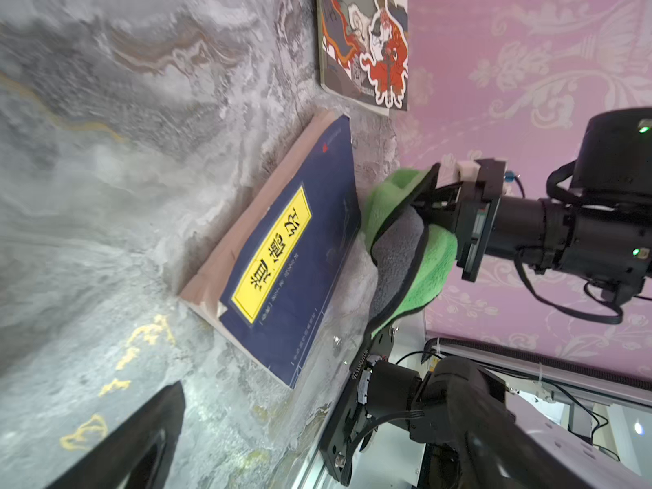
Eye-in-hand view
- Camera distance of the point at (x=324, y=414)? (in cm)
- 28.7 cm
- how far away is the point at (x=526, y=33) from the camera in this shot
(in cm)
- 41.6 cm
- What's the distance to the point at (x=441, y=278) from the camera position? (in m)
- 0.236 m
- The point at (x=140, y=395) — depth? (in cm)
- 14.3 cm
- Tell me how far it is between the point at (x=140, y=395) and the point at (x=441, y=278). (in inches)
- 8.8 in
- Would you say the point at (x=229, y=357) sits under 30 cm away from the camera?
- yes
